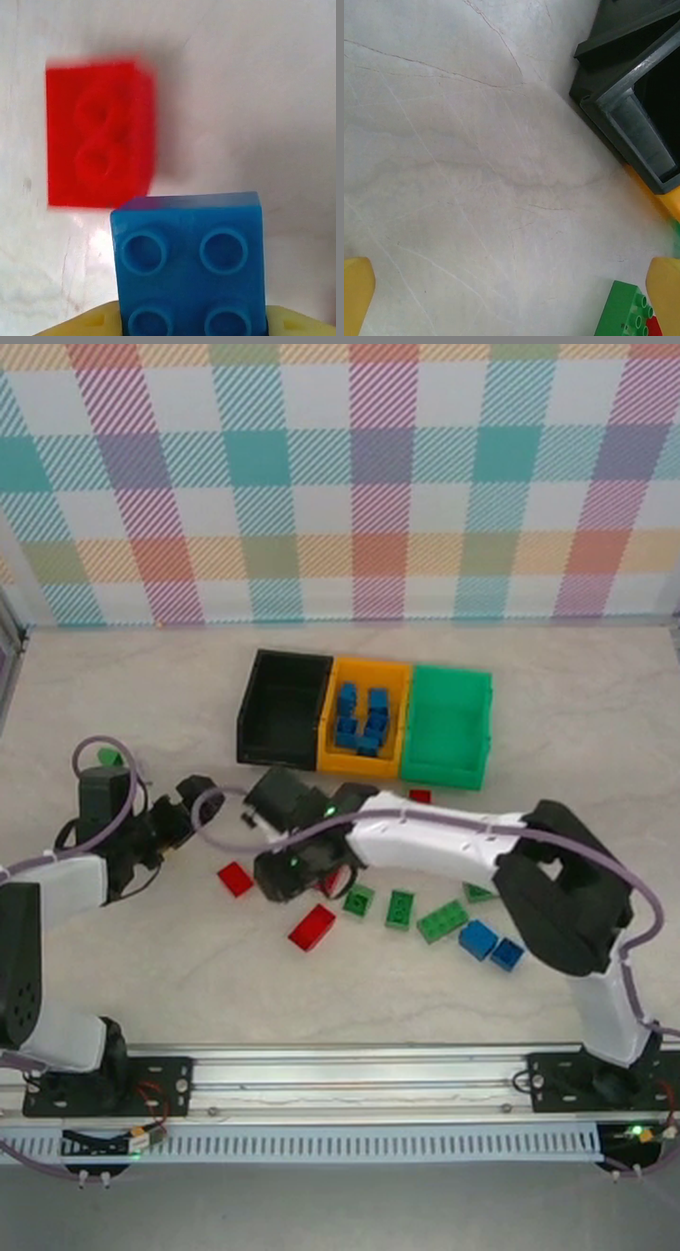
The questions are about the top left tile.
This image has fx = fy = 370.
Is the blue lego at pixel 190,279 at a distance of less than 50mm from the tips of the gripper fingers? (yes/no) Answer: yes
